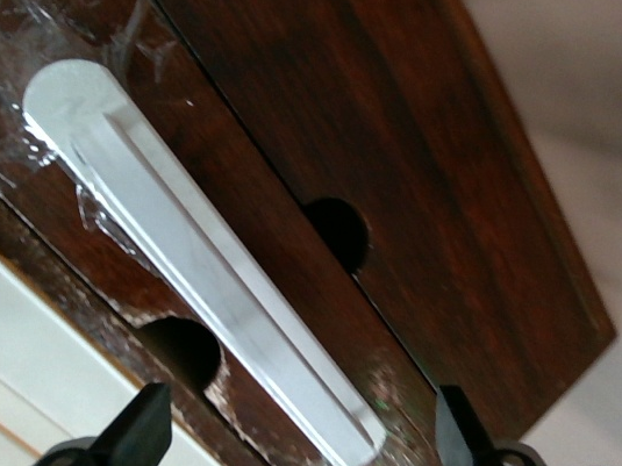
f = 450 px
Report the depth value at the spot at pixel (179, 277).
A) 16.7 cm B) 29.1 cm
A
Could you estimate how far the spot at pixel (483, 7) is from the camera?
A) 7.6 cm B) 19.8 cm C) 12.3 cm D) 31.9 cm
B
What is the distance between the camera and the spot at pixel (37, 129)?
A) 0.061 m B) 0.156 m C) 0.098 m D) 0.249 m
B
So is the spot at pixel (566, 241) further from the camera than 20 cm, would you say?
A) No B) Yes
B
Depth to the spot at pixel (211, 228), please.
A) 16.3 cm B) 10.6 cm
A
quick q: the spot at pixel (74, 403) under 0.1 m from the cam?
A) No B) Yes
A
